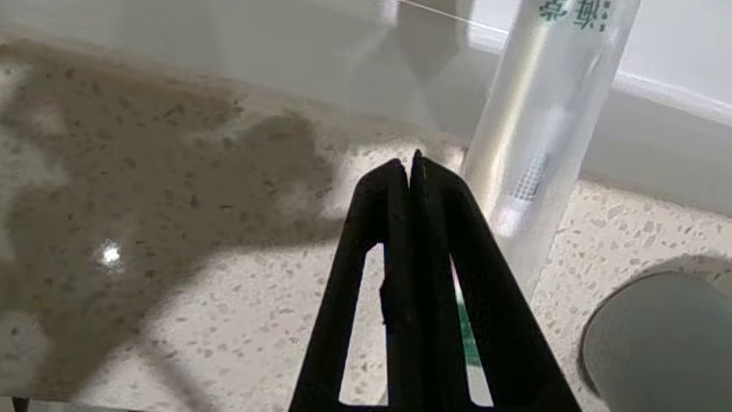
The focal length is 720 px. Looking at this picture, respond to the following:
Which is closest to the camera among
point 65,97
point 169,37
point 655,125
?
point 65,97

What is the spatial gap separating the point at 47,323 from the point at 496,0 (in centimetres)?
25.3

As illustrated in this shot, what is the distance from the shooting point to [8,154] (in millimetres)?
204

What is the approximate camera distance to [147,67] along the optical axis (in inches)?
8.09

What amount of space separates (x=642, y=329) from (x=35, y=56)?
0.221m

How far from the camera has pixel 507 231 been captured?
0.785 ft

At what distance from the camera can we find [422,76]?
290 mm

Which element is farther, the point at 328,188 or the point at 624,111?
the point at 624,111

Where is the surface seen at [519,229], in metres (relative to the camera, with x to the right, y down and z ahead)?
(0.051, 0.008, 0.240)

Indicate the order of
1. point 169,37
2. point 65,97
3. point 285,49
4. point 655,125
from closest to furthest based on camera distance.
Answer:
point 65,97, point 169,37, point 285,49, point 655,125

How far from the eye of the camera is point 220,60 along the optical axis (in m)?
0.226

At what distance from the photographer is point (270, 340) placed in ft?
0.847

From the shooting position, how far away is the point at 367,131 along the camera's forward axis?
0.748ft

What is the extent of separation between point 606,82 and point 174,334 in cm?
16.5

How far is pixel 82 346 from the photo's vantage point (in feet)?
0.795

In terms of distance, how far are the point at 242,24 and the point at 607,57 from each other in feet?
0.427

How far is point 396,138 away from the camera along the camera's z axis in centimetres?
23.1

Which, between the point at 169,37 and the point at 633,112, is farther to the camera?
the point at 633,112

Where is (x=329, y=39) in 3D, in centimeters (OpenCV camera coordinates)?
(-1.5, -6.7, 29.1)

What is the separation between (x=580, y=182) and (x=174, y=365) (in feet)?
0.520

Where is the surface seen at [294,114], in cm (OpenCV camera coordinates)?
(-2.2, -2.8, 21.9)

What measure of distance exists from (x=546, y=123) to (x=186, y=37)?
0.390 feet
